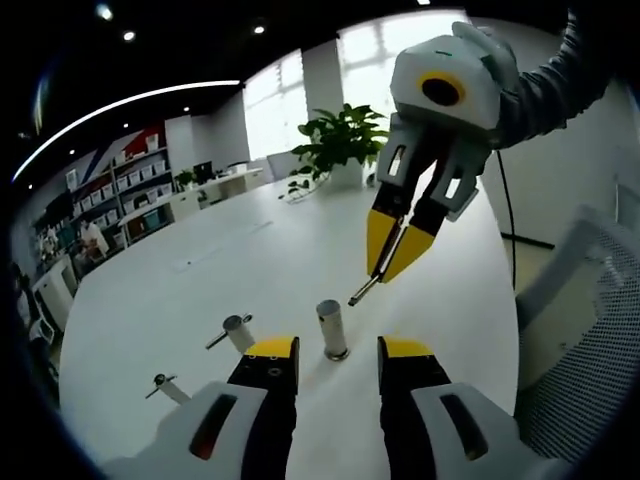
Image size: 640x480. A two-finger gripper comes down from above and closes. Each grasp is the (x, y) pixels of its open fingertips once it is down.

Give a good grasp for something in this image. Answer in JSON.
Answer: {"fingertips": [[310, 335], [355, 327]]}

